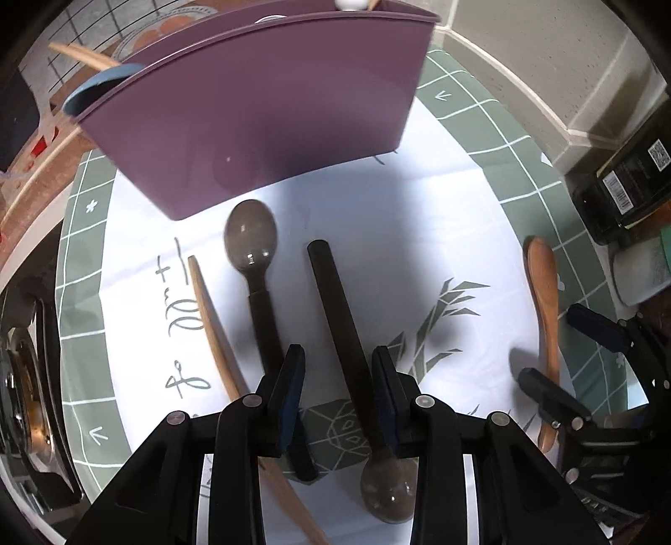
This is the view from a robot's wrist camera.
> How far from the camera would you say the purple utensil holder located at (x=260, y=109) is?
9.9 centimeters.
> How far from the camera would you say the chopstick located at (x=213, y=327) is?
13.0 centimeters.
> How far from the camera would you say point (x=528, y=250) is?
14.3 centimeters.
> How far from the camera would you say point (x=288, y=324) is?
13.1 centimeters.
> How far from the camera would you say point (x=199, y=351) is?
12.6 centimeters.
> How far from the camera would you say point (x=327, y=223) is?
14.8 centimeters.
